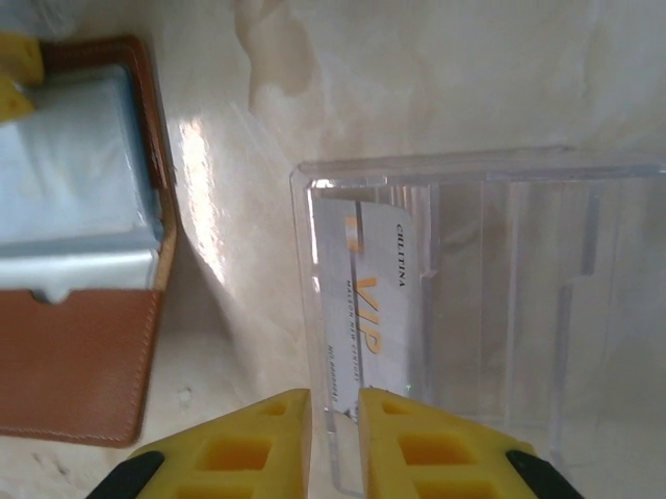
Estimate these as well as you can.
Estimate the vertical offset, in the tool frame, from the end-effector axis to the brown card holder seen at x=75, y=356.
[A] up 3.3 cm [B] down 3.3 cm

B

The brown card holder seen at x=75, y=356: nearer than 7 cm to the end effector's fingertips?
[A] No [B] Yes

A

